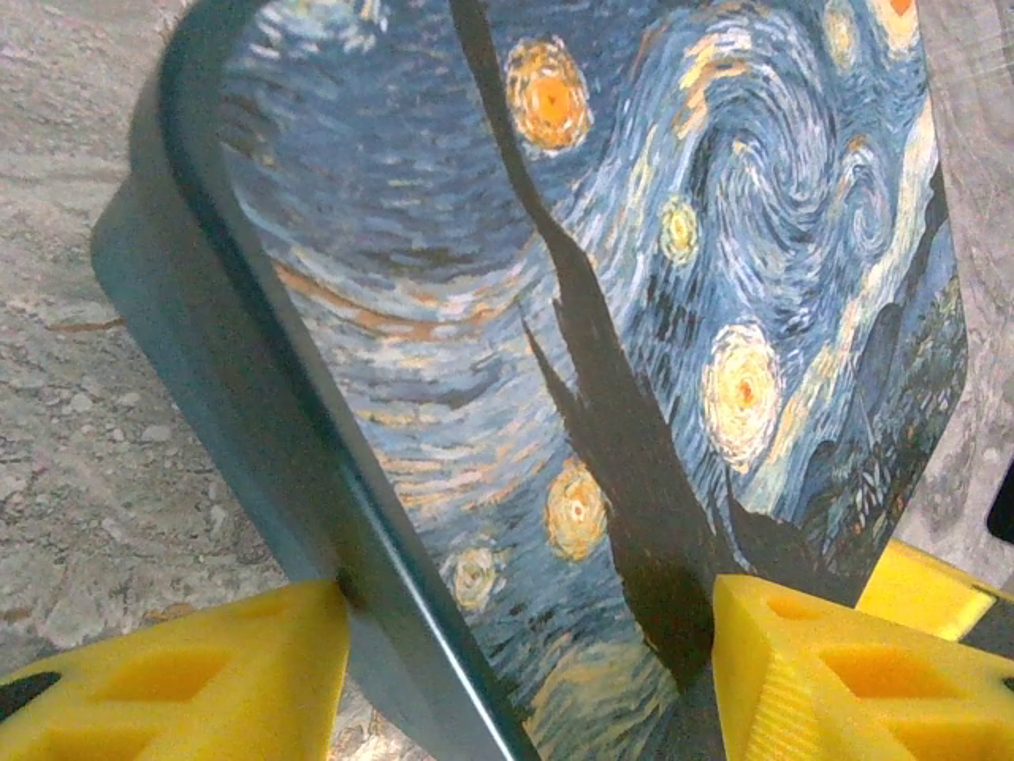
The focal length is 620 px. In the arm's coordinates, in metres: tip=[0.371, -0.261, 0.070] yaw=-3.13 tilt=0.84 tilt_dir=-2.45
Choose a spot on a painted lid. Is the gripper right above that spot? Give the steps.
Painted lid: at (634, 317)
Where the gripper would land: (523, 615)
Offset right in the picture ≈ -0.001 m
Offset up in the picture ≈ 0.043 m
Picture right, in the arm's axes = (cos(yaw), sin(yaw)) = (cos(-3.13), sin(-3.13)) = (-1.000, -0.012)
Picture up, in the arm's axes = (-sin(yaw), cos(yaw)) = (0.012, -1.000)
Move = offset right · picture right + offset up · picture up = -0.001 · (-1.000, -0.012) + 0.043 · (0.012, -1.000) = (0.002, -0.043) m
Goal = tip + move = (0.371, -0.261) + (0.002, -0.043) = (0.373, -0.304) m
Length of the move = √(0.002² + (-0.043)²) = 0.043 m
Lined up (within 0.02 m)? 0.043 ≥ 0.02, so no
